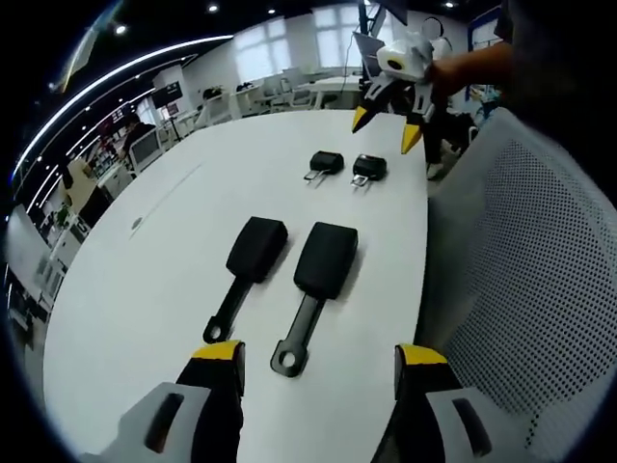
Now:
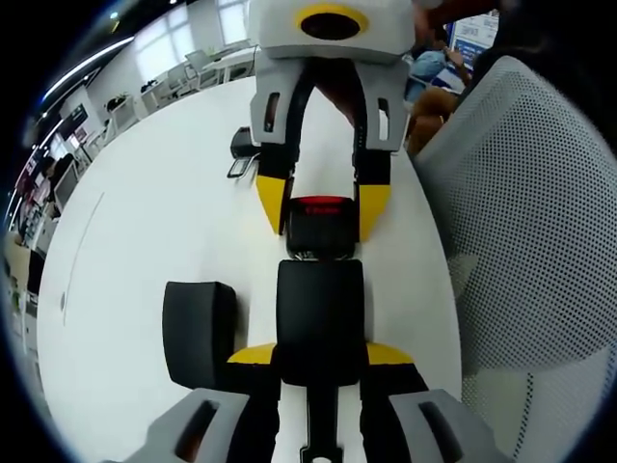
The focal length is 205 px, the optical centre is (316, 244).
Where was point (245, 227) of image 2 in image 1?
[305, 207]
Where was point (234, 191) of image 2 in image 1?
[305, 187]
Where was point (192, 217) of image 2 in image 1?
[274, 194]
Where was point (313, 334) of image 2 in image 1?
[321, 253]
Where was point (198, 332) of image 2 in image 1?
[259, 241]
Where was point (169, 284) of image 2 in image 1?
[252, 217]
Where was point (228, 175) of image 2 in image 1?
[304, 177]
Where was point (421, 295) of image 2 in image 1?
[401, 270]
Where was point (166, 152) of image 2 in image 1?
[261, 152]
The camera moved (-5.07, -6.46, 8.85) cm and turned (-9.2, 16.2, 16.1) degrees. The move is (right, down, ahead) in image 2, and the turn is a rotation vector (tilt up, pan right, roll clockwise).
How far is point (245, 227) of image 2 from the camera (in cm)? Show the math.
In image 1: (305, 207)
Lens distortion: small
Without the rotation = (305, 207) rotated by (9.2, -16.2, -16.1) degrees = (227, 182)
Shift in y = 182 - 227 = -45 px
Pixels from centre = 182 - 244 = -62 px
Depth = (focal length * move down - pixels from centre * move ahead) / shift = (205 * (-6.46) - (-62) * 8.85) / (-45) = (-1324.3 - (-548.7)) / (-45) = -775.6 / (-45) = 17.2 cm
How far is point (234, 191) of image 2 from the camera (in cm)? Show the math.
In image 1: (305, 187)
Lens distortion: too large to triangulate
Depth ≈ 18.9 cm
